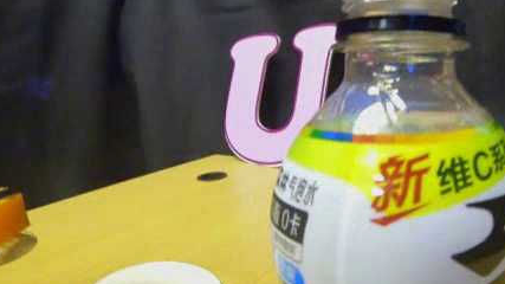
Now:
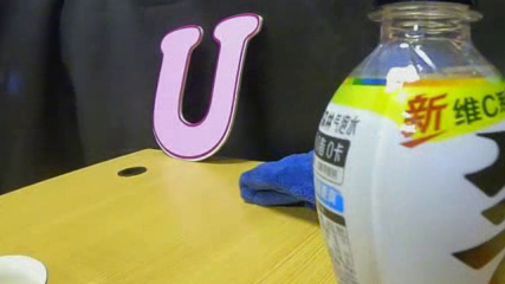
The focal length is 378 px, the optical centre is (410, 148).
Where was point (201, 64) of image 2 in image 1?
[279, 72]
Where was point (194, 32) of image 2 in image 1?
[270, 40]
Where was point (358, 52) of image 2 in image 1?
hidden
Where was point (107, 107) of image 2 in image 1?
[173, 111]
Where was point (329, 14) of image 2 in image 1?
hidden
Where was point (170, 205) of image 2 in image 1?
[260, 211]
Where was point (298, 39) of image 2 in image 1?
hidden
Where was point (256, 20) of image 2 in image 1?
[342, 31]
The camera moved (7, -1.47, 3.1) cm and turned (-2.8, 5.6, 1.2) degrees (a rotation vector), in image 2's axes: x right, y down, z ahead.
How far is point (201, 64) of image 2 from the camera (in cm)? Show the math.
Match in image 1: (279, 72)
Lens distortion: too large to triangulate
Estimated depth ≈ 58.8 cm
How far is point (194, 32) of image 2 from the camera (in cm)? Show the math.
Match in image 1: (270, 40)
Lens distortion: too large to triangulate
Estimated depth ≈ 56.4 cm
